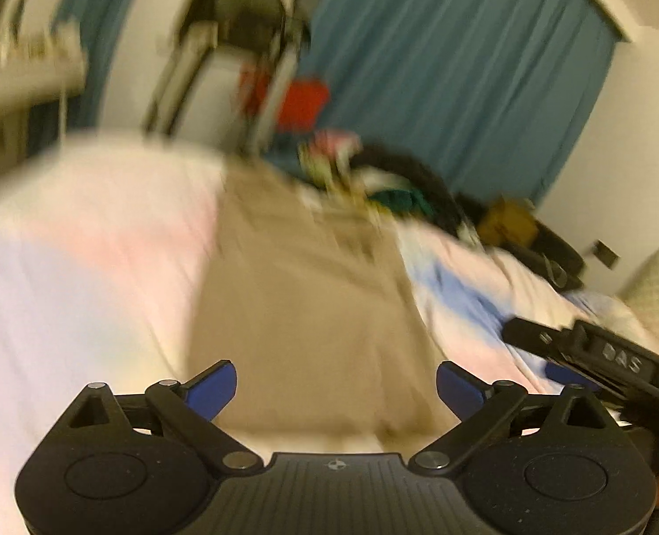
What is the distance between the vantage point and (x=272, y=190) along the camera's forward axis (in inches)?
21.50

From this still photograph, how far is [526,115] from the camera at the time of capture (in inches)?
55.86

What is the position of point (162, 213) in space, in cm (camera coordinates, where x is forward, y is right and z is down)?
(38.5, -21.7, -7.2)

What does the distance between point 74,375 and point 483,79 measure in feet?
5.784

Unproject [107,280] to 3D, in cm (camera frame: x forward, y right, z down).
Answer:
(26.4, -21.3, 1.0)

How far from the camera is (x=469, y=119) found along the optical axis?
4.713 ft

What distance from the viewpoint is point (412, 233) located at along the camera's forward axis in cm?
74.6

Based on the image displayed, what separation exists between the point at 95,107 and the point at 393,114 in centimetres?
167.7

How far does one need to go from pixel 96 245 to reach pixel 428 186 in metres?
1.249

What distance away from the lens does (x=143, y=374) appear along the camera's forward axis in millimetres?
213

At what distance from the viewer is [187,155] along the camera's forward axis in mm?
554

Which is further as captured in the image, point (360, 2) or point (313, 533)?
point (360, 2)

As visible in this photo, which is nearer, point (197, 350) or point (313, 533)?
point (313, 533)

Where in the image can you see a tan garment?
[308,296]

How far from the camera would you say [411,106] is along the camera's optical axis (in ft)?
4.487

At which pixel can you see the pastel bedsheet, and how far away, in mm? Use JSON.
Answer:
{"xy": [92, 265], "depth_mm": 267}

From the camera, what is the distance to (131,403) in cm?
7.9

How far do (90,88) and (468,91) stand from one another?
204.3 cm

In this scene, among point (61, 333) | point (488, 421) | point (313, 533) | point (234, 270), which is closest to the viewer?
point (313, 533)
